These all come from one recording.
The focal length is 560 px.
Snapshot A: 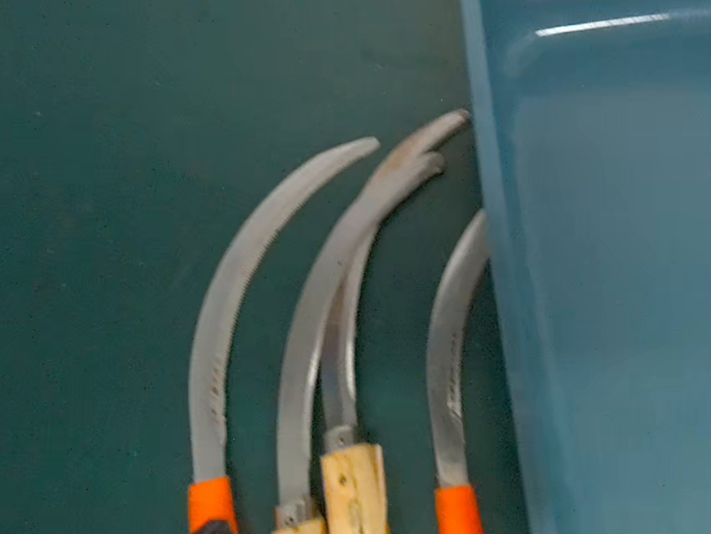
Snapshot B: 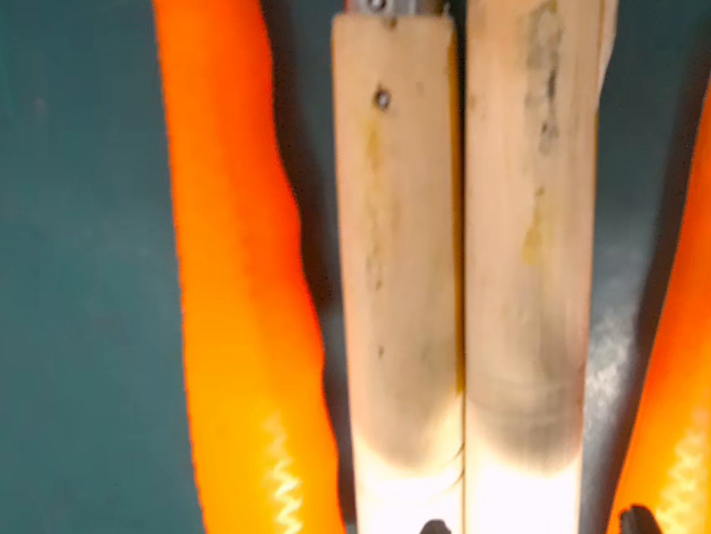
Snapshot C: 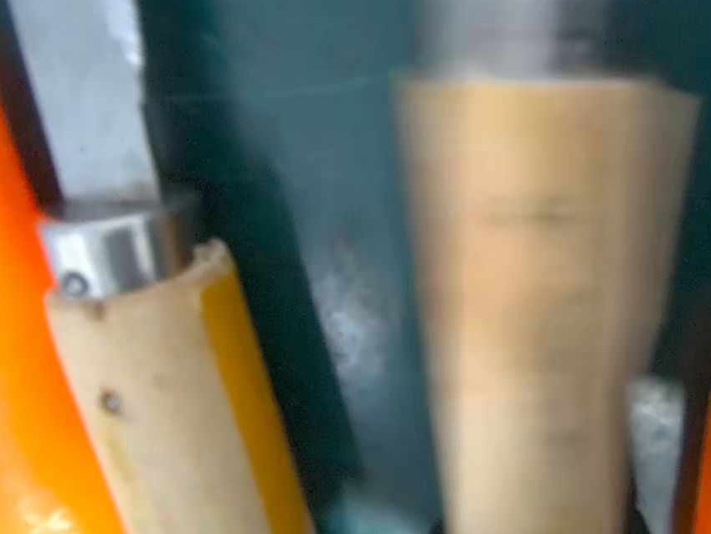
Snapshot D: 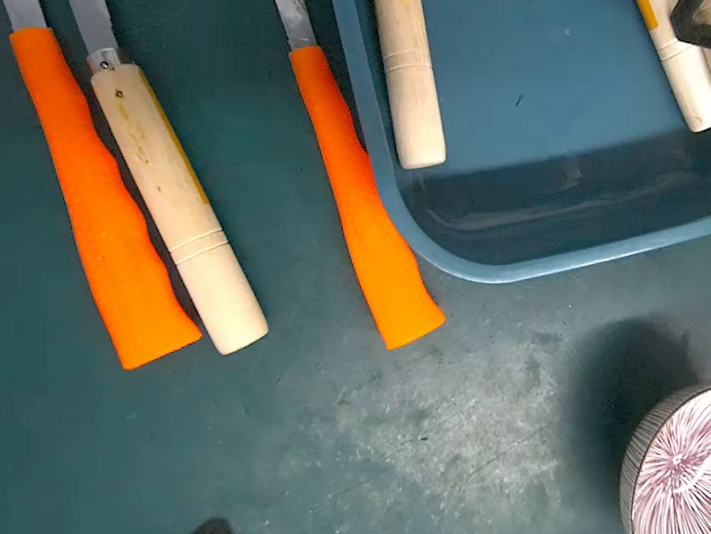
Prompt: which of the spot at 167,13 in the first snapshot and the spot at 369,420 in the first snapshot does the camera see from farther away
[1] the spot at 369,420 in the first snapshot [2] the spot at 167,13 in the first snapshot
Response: [2] the spot at 167,13 in the first snapshot

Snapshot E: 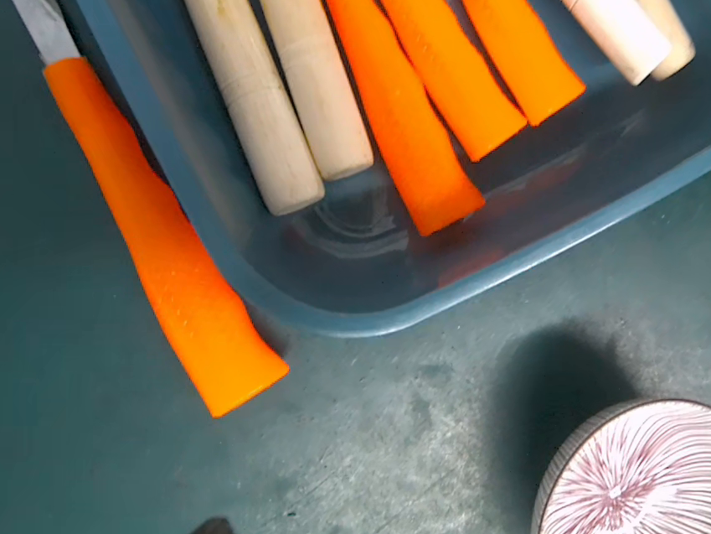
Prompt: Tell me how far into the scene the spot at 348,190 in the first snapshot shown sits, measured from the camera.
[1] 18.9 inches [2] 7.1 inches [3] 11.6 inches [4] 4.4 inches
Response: [3] 11.6 inches

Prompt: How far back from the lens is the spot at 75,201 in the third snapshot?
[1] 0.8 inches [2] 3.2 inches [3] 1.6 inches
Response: [2] 3.2 inches

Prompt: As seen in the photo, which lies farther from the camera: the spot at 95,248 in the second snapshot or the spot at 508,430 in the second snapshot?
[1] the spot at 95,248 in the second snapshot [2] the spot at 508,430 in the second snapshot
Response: [1] the spot at 95,248 in the second snapshot

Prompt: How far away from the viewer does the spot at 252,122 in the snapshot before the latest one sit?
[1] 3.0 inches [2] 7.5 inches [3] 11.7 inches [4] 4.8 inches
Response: [3] 11.7 inches

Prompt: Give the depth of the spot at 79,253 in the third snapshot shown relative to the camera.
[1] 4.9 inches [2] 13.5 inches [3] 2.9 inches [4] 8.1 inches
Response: [3] 2.9 inches

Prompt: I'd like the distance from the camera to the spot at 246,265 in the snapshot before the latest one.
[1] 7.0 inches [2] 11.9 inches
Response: [2] 11.9 inches

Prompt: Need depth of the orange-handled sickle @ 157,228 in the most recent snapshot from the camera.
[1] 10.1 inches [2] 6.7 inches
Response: [1] 10.1 inches

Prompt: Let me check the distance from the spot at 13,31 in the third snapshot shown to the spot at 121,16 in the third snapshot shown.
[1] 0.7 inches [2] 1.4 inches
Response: [1] 0.7 inches

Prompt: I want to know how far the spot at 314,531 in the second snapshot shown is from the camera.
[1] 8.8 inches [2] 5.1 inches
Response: [2] 5.1 inches

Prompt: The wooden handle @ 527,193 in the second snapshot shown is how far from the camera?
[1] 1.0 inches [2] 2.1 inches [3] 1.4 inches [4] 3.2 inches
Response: [4] 3.2 inches

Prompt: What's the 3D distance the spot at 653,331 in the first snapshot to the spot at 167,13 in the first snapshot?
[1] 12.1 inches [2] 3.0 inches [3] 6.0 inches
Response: [1] 12.1 inches

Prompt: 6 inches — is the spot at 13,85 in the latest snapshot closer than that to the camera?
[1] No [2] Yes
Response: [1] No

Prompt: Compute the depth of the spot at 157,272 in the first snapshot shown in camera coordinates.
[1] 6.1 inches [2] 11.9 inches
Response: [2] 11.9 inches

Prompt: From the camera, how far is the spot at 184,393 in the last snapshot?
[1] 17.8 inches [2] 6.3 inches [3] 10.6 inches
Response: [3] 10.6 inches

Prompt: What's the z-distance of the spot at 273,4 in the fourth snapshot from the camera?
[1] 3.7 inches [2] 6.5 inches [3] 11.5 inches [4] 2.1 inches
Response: [3] 11.5 inches

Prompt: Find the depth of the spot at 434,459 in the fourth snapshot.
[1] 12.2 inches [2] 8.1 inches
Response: [1] 12.2 inches

